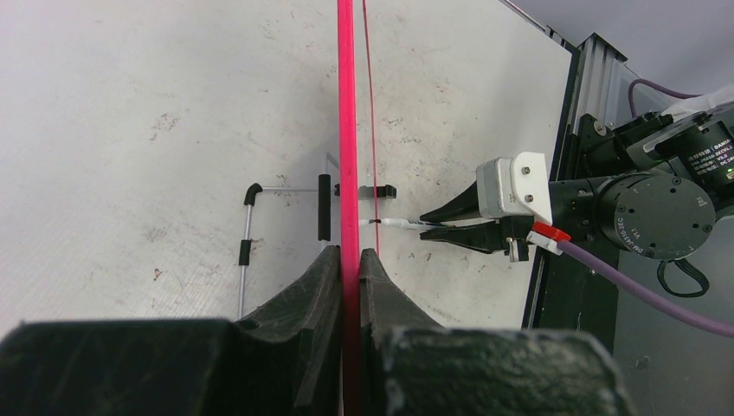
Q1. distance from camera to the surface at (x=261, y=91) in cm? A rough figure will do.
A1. I'd say 44 centimetres.

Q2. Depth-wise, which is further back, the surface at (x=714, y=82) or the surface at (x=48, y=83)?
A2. The surface at (x=714, y=82) is deeper.

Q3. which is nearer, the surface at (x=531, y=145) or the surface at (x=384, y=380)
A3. The surface at (x=384, y=380), by the look of it.

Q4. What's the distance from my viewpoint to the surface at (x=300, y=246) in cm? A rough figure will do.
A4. Somewhere near 41 centimetres.

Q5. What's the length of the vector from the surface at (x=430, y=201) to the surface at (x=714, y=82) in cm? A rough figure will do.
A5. Estimated: 70 centimetres.

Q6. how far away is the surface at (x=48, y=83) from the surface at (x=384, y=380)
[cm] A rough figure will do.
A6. My estimate is 48 centimetres.

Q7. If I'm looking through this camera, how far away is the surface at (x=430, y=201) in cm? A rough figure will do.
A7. Maybe 49 centimetres.

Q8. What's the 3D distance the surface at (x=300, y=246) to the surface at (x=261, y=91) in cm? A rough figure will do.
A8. About 19 centimetres, straight-line.

